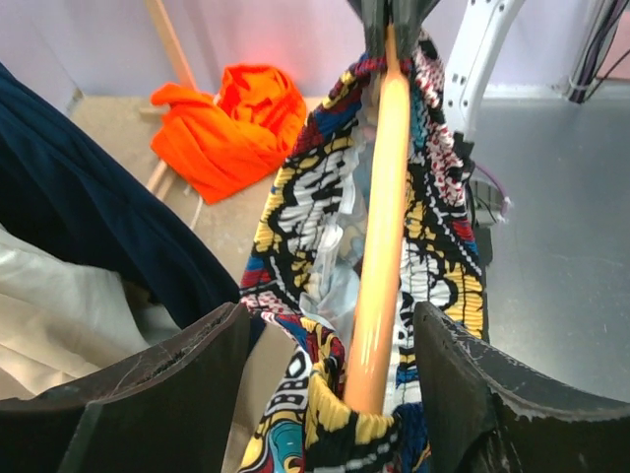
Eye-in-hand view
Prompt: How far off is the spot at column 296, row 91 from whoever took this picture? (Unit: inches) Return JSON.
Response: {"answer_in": 32.8}

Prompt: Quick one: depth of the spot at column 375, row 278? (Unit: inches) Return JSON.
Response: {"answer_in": 5.0}

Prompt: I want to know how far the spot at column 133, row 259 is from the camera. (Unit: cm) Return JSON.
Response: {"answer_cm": 37.5}

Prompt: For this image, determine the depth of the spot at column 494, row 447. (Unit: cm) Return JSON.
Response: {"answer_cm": 6.5}

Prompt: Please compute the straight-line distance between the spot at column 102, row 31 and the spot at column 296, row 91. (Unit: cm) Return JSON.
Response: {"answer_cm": 38.5}

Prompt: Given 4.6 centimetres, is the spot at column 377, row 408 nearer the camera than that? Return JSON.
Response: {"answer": false}

